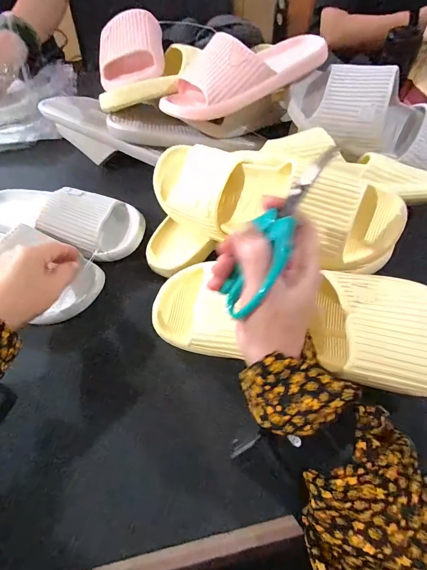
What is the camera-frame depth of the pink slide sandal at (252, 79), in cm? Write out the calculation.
Edges: (164, 113), (317, 35)
True size across the view: about 24.9 cm
Size in pixels = sqrt((317 - 164)^2 + (113 - 35)^2) = 172 px
Focal length: about 320 px
Depth = focal length * true size / size in pixels = 320 * 24.9 / 172 = 46.3 cm
